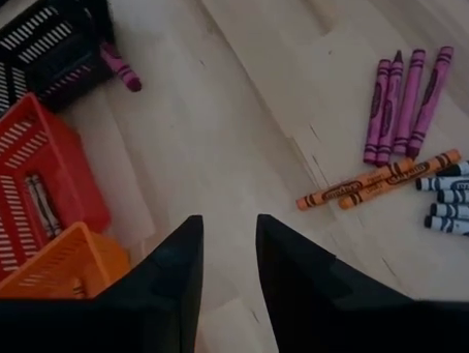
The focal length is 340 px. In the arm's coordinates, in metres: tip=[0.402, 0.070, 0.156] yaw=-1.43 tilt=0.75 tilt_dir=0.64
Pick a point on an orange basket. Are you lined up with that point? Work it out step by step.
Orange basket: at (83, 259)
Going straight down, the gripper lands at: (301, 249)
Offset right in the image ≈ -0.187 m
Offset up in the image ≈ -0.006 m
Image right, in the arm's axes = (cos(yaw), sin(yaw)) = (cos(-1.43), sin(-1.43)) = (0.140, -0.990)
Image up, in the arm's axes = (-sin(yaw), cos(yaw)) = (0.990, 0.140)
Move = offset right × image right + offset up × image up = -0.187 × (0.140, -0.990) + (-0.006) × (0.990, 0.140) = (-0.032, 0.184) m
New position = tip + move = (0.402, 0.070) + (-0.032, 0.184) = (0.370, 0.254) m
Length of the move = √((-0.032)² + 0.184²) = 0.187 m
Lined up (within 0.02 m)? 0.187 ≥ 0.02, so no
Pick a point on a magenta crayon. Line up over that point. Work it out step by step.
Magenta crayon: at (438, 77)
Going straight down, the gripper lands at: (301, 249)
Offset right in the image ≈ 0.106 m
Offset up in the image ≈ 0.117 m
Image right, in the arm's axes = (cos(yaw), sin(yaw)) = (cos(-1.43), sin(-1.43)) = (0.140, -0.990)
Image up, in the arm's axes = (-sin(yaw), cos(yaw)) = (0.990, 0.140)
Move = offset right × image right + offset up × image up = 0.106 × (0.140, -0.990) + 0.117 × (0.990, 0.140) = (0.131, -0.089) m
New position = tip + move = (0.402, 0.070) + (0.131, -0.089) = (0.533, -0.019) m
Length of the move = √(0.131² + (-0.089)²) = 0.158 m
Lined up before moving (within 0.02 m)? 0.158 ≥ 0.02, so no
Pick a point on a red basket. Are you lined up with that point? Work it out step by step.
Red basket: at (29, 144)
Going straight down, the gripper lands at: (301, 249)
Offset right in the image ≈ -0.272 m
Offset up in the image ≈ 0.114 m
Image right, in the arm's axes = (cos(yaw), sin(yaw)) = (cos(-1.43), sin(-1.43)) = (0.140, -0.990)
Image up, in the arm's axes = (-sin(yaw), cos(yaw)) = (0.990, 0.140)
Move = offset right × image right + offset up × image up = -0.272 × (0.140, -0.990) + 0.114 × (0.990, 0.140) = (0.075, 0.285) m
New position = tip + move = (0.402, 0.070) + (0.075, 0.285) = (0.477, 0.355) m
Length of the move = √(0.075² + 0.285²) = 0.295 m
Lined up (within 0.02 m)? 0.295 ≥ 0.02, so no
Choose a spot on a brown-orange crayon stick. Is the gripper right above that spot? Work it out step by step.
Brown-orange crayon stick: at (447, 157)
Going straight down, the gripper lands at: (301, 249)
Offset right in the image ≈ 0.101 m
Offset up in the image ≈ 0.057 m
Image right, in the arm's axes = (cos(yaw), sin(yaw)) = (cos(-1.43), sin(-1.43)) = (0.140, -0.990)
Image up, in the arm's axes = (-sin(yaw), cos(yaw)) = (0.990, 0.140)
Move = offset right × image right + offset up × image up = 0.101 × (0.140, -0.990) + 0.057 × (0.990, 0.140) = (0.071, -0.092) m
New position = tip + move = (0.402, 0.070) + (0.071, -0.092) = (0.473, -0.022) m
Length of the move = √(0.071² + (-0.092)²) = 0.116 m
Lined up (within 0.02 m)? 0.116 ≥ 0.02, so no
